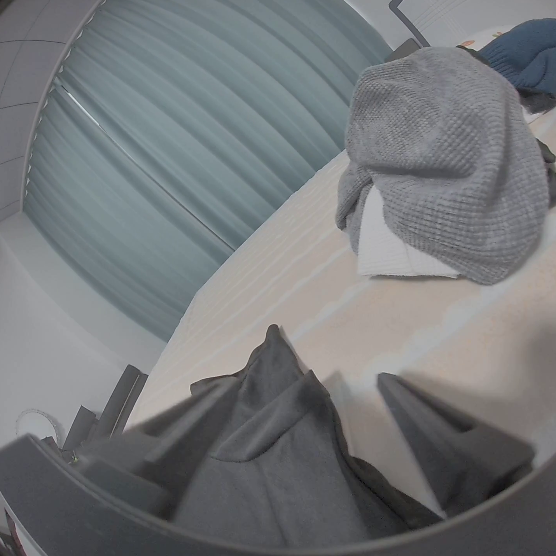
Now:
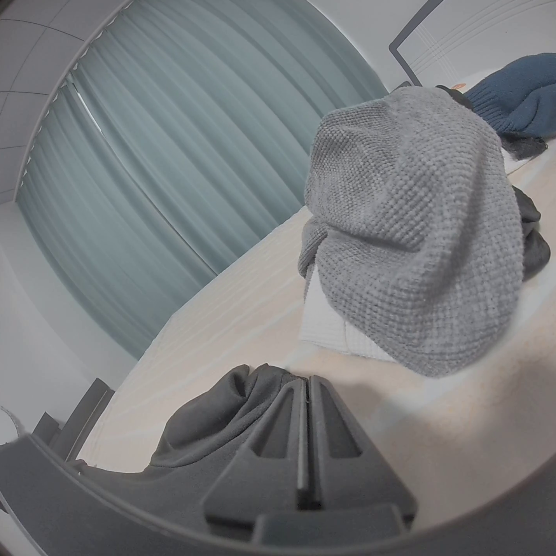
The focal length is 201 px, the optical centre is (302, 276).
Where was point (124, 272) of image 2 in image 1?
[143, 259]
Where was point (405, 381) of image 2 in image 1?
[465, 291]
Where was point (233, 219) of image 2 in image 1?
[246, 192]
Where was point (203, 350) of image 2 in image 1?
[243, 313]
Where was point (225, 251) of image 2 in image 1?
[240, 226]
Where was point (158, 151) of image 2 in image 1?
[162, 134]
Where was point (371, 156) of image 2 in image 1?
[414, 104]
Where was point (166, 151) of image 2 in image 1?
[170, 134]
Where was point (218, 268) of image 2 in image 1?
[235, 242]
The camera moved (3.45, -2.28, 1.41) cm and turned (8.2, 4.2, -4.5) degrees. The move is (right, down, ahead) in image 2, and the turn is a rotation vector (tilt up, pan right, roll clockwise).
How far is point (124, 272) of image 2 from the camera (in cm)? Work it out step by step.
Match in image 1: (143, 259)
Lens distortion: too large to triangulate
Depth ≈ 136.5 cm
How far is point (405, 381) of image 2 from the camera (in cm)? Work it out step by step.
Match in image 1: (465, 291)
Lens distortion: too large to triangulate
Depth ≈ 8.8 cm
